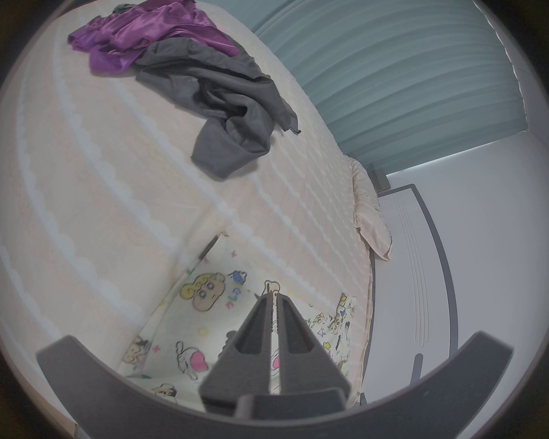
| pixel (268,267) depth value | 22.0 centimeters |
| depth of pixel (168,229) | 13.5 centimeters |
| pixel (178,278) or pixel (189,130) in front | pixel (178,278) |
